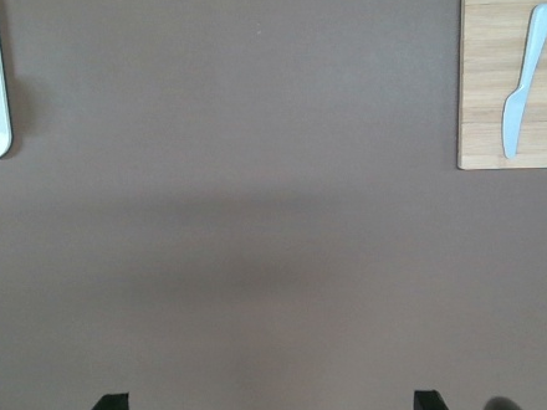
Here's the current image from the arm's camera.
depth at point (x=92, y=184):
645 millimetres
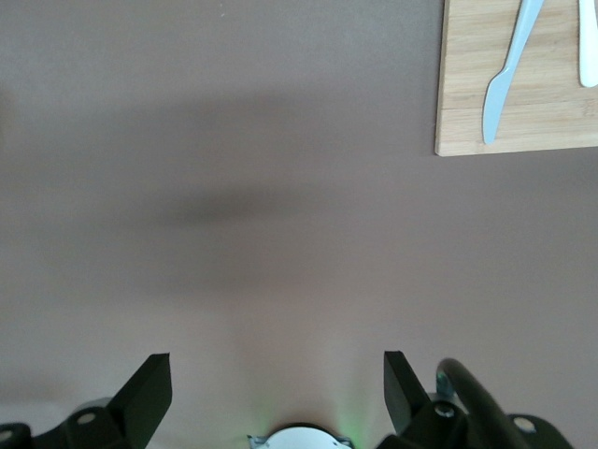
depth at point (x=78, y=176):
465 millimetres
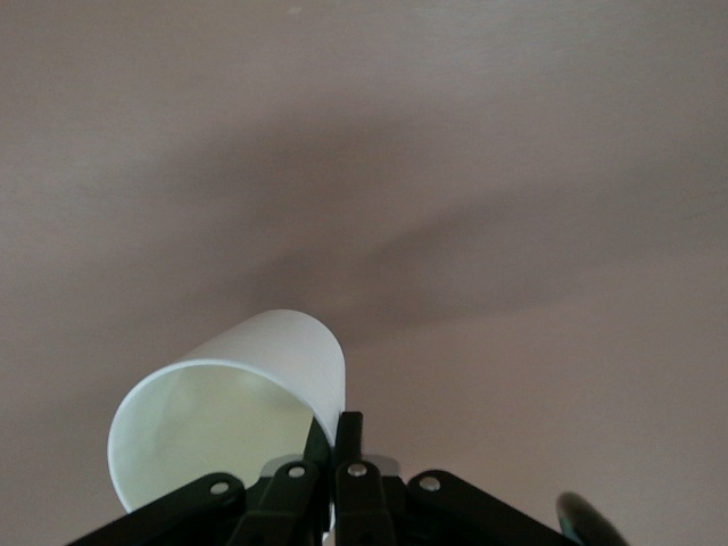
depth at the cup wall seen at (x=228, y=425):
194 millimetres
